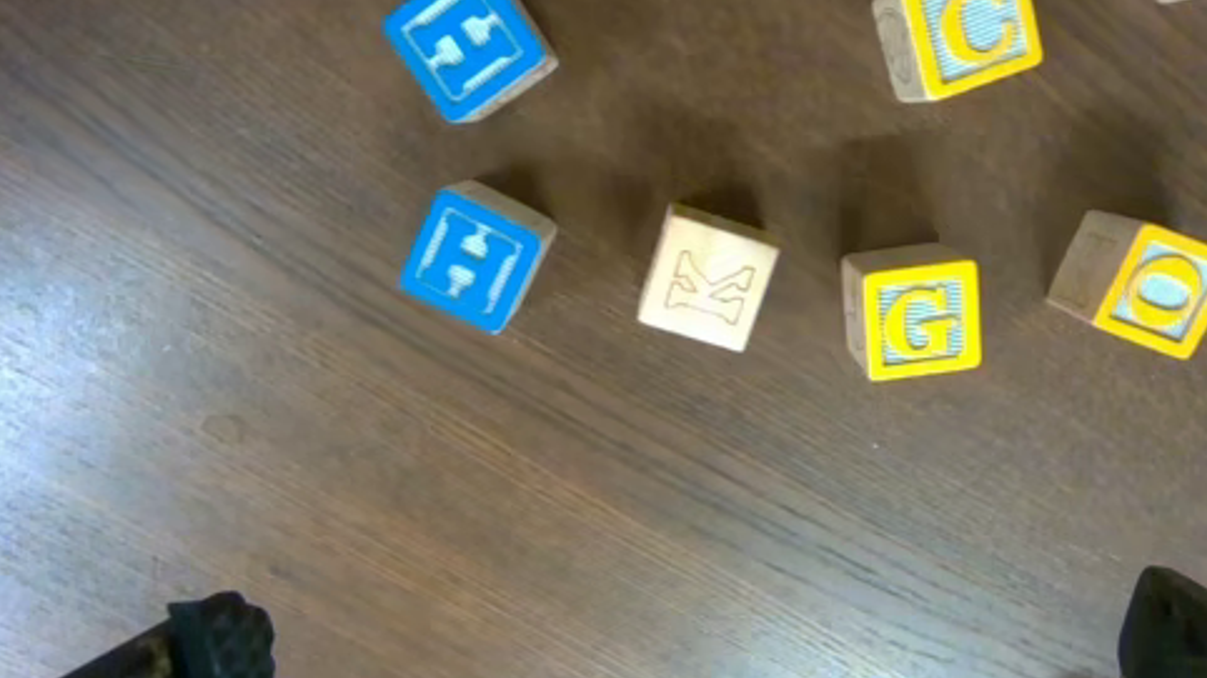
Width across the plain wooden block near (712, 266), please. -> 3 centimetres
The cube near (1140, 278) and the plain wooden block near (712, 266): distance? -> 11 centimetres
